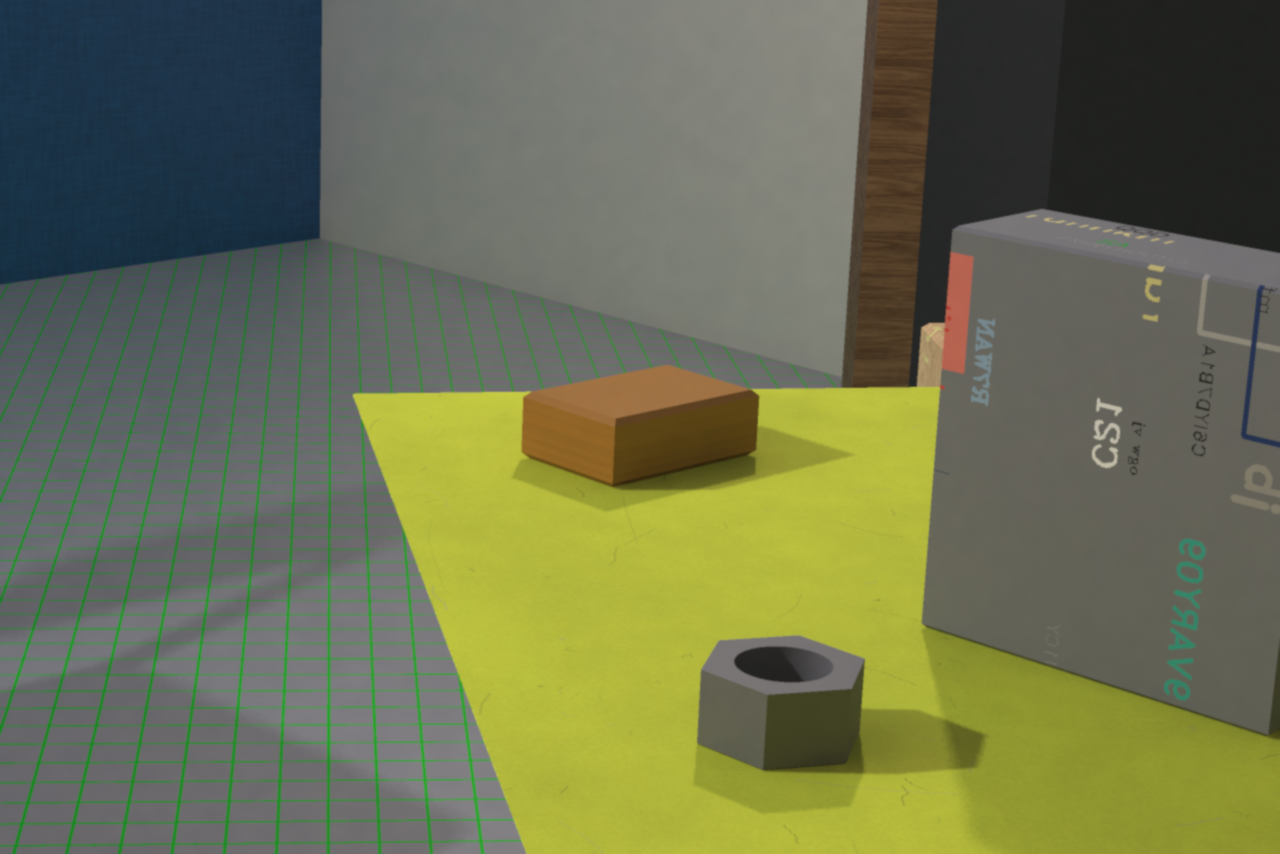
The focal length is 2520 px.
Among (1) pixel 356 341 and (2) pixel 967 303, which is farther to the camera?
(1) pixel 356 341

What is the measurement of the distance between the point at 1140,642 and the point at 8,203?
3.936m

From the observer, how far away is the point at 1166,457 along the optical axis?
17.55 inches

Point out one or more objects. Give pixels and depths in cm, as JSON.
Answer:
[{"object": "nut", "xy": [780, 702], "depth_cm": 41.6}]

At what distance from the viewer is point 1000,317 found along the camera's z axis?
46.4cm

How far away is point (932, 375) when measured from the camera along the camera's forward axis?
731 mm

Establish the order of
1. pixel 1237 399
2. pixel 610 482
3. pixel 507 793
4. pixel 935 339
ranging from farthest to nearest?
pixel 935 339
pixel 610 482
pixel 1237 399
pixel 507 793

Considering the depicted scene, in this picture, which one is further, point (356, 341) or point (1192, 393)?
point (356, 341)

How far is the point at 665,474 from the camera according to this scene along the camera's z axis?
22.84 inches

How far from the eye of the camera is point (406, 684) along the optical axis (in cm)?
257.7

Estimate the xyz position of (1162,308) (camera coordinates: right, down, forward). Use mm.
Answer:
(91, -21, 441)

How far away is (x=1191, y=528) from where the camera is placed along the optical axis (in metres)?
0.445

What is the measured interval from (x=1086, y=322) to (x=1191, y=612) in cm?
5.5

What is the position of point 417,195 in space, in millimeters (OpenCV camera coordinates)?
(-396, -412, 4490)

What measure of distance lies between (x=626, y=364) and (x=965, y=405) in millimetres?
3418

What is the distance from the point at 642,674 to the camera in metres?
0.459

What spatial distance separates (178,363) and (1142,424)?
11.218 feet

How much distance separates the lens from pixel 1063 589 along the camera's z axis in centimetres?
46.5
